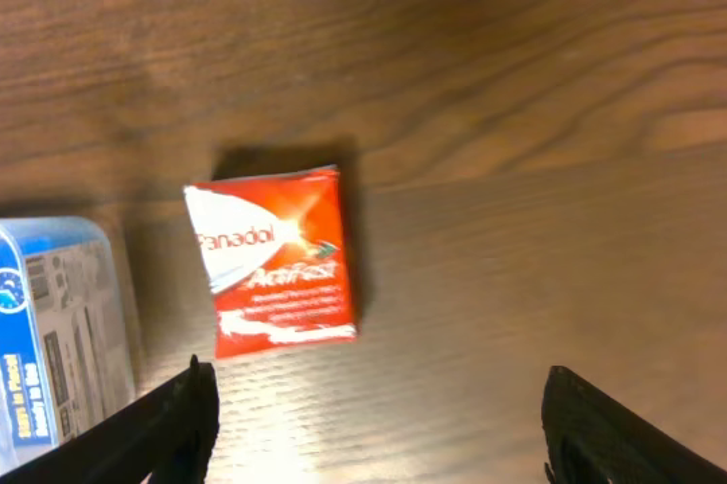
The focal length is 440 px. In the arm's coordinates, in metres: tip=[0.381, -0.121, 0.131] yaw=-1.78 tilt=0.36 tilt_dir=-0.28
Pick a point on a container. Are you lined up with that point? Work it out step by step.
Container: pixel (41, 348)
Where the gripper would land: (374, 285)
Gap right in the picture ~ -0.133 m
Gap up in the picture ~ -0.015 m
Picture right, in the arm's axes = (cos(yaw), sin(yaw)) = (cos(-1.78), sin(-1.78)) = (-0.208, -0.978)
Picture up, in the arm's axes = (-sin(yaw), cos(yaw)) = (0.978, -0.208)
Move = gap right * picture right + gap up * picture up = -0.133 * (-0.208, -0.978) + (-0.015) * (0.978, -0.208) = (0.013, 0.133) m
New position = tip + move = (0.381, -0.121) + (0.013, 0.133) = (0.394, 0.012) m
Length of the move = sqrt(0.013**2 + 0.133**2) = 0.134 m
Lined up (within 0.02 m)? 0.134 >= 0.02, so no
